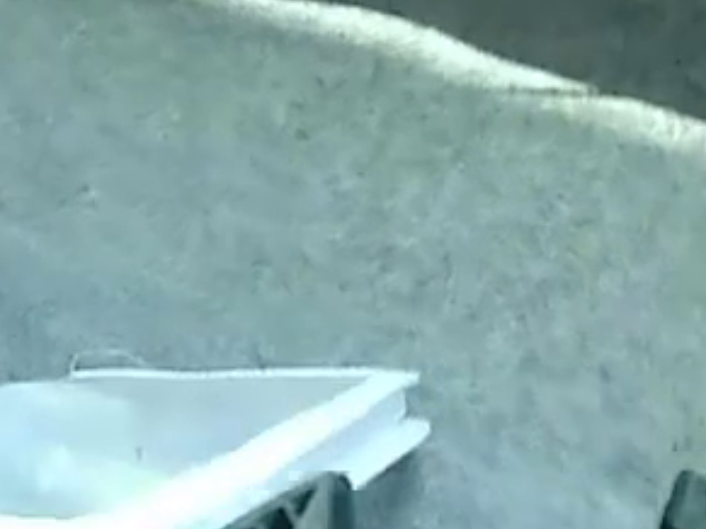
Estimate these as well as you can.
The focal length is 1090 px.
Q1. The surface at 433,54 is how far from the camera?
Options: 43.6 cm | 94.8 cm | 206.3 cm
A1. 43.6 cm

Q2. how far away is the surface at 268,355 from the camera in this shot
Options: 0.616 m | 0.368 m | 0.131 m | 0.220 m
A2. 0.368 m

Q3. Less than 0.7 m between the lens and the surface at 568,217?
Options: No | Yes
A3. Yes

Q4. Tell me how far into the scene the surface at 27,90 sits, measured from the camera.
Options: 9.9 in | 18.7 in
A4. 18.7 in

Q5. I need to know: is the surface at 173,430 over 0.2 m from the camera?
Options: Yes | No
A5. Yes

